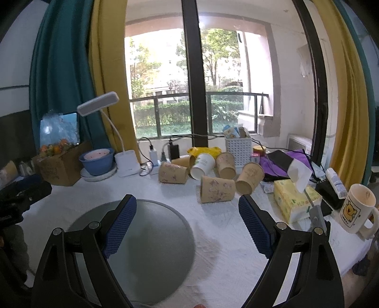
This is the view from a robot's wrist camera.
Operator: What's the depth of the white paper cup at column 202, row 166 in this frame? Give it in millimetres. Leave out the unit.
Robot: 473
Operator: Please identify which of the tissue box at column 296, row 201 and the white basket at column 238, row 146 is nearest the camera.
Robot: tissue box
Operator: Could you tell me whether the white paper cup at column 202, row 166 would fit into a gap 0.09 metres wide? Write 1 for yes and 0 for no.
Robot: 1
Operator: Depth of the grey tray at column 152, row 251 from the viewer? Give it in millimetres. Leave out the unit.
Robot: 228
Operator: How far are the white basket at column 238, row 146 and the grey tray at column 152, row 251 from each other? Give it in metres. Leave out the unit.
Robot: 0.434
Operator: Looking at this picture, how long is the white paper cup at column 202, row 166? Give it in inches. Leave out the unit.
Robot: 4.0
